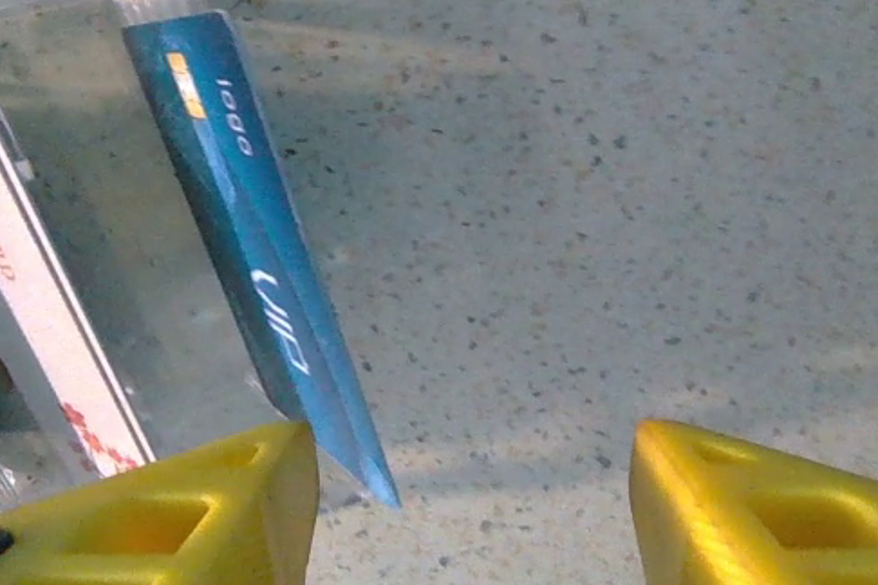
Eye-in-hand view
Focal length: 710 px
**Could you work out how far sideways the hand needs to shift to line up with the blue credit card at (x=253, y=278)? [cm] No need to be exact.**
4 left

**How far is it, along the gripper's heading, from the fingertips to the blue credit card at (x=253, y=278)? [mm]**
40

